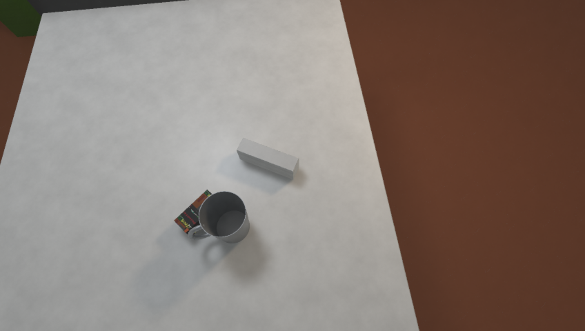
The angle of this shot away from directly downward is 24°.
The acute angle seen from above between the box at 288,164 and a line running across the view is 23°.
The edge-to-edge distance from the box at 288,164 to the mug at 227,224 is 12.0 centimeters.
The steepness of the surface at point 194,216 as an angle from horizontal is 0°.
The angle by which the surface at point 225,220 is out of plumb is 90°.
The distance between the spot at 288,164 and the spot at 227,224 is 19.9 centimeters.
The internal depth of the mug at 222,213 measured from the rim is 11.5 centimeters.
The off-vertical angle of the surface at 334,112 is 90°.
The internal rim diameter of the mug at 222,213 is 9.4 centimeters.
